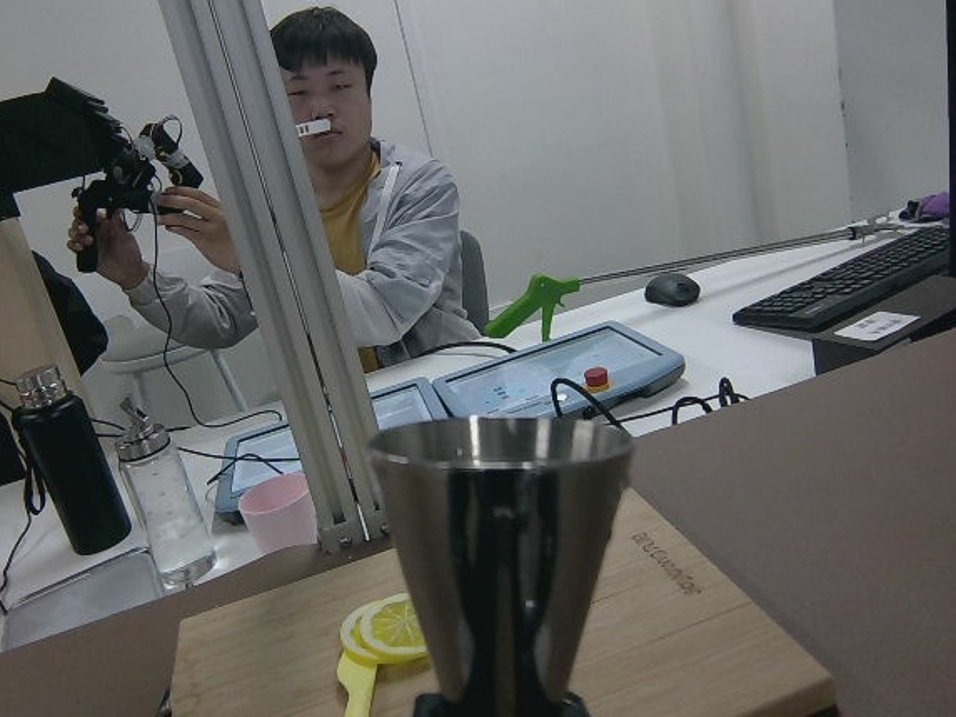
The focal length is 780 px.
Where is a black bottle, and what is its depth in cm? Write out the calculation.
Position in the image: (54, 426)
Edge pixels: (30, 373), (108, 546)
Size in pixels = sqrt((108 - 30)^2 + (546 - 373)^2) = 190 px
Actual size: about 22.6 cm
Distance = focal length * actual size / size in pixels = 780 * 22.6 / 190 = 92.8 cm
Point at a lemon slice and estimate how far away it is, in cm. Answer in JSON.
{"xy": [392, 634], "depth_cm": 45.0}
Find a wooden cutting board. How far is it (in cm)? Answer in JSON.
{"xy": [678, 646], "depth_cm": 40.6}
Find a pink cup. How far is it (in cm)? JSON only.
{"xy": [287, 509], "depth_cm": 74.8}
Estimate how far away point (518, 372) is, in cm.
108.8
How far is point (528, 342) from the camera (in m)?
1.255
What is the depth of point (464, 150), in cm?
255.6
